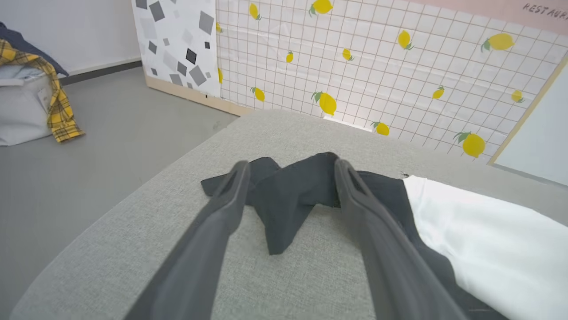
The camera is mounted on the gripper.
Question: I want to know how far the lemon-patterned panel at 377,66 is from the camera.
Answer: approx. 814 millimeters

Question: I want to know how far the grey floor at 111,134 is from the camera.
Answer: approx. 937 millimeters

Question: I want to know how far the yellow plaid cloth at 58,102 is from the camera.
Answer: approx. 845 millimeters

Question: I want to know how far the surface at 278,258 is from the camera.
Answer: approx. 204 millimeters

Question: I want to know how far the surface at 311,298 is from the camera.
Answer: approx. 179 millimeters

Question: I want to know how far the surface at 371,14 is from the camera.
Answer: approx. 740 millimeters

